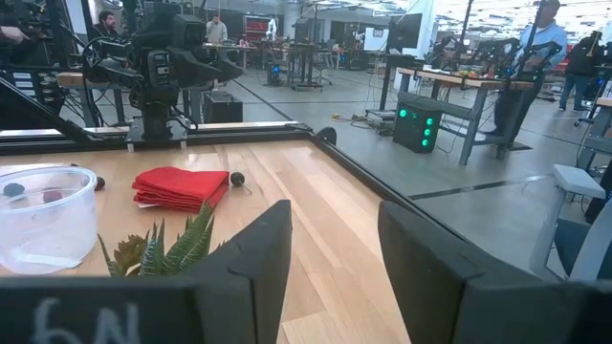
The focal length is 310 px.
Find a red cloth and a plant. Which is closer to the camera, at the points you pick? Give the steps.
Red cloth: pixel (173, 187), depth: about 46.7 cm
Plant: pixel (141, 251), depth: about 23.1 cm
Compare the depths: 23.1 < 46.7
Closer to the camera: plant
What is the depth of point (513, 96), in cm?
359.1
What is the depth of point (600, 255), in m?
0.93
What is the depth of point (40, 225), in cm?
31.1
